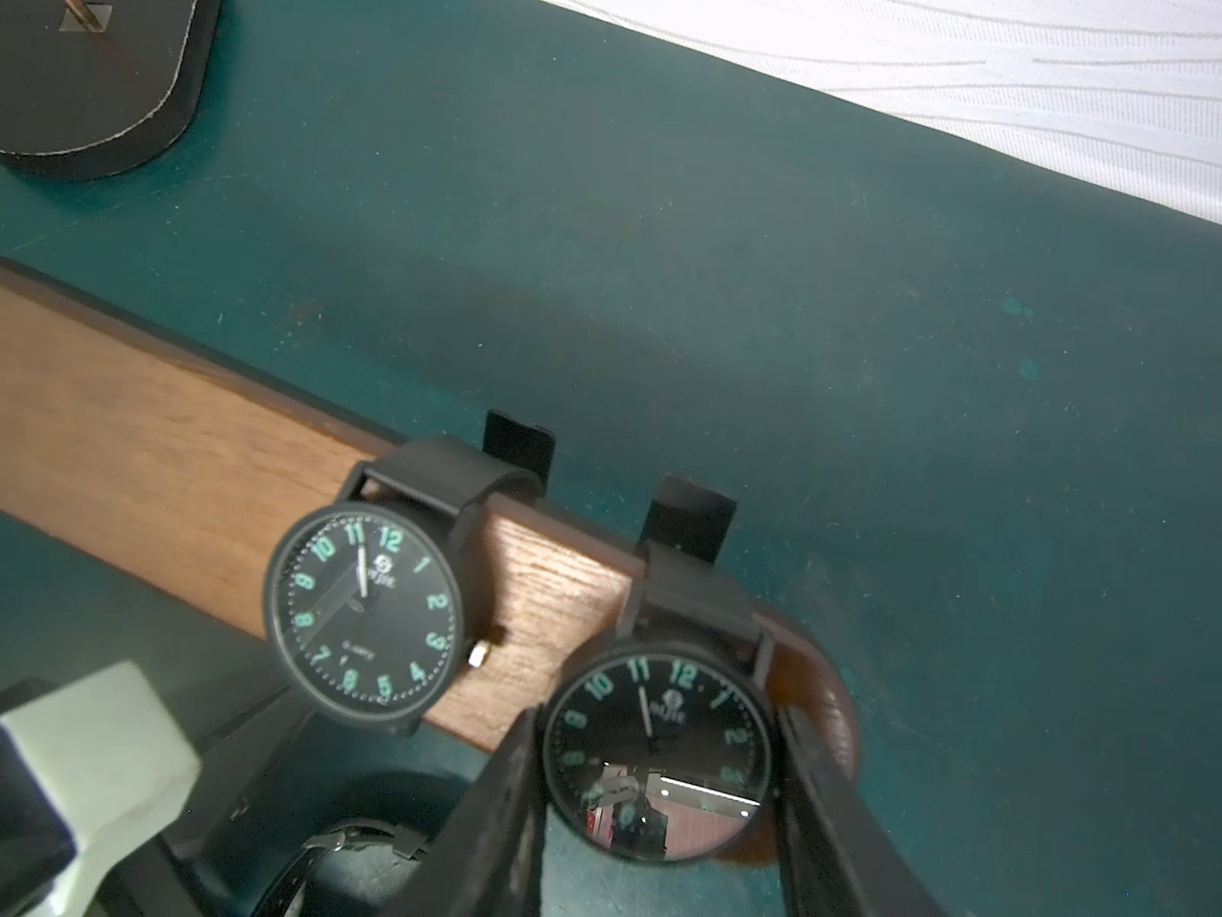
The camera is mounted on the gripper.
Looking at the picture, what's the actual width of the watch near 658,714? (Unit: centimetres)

Looks like 3.8 cm.

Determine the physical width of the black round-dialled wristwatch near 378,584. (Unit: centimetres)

About 4.0 cm, judging by the image.

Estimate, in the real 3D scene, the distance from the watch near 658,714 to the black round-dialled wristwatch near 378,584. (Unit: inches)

I'd say 2.2 in.

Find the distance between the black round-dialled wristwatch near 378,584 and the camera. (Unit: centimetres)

9.5 cm from the camera.

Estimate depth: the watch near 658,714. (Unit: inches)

Roughly 3.4 in.

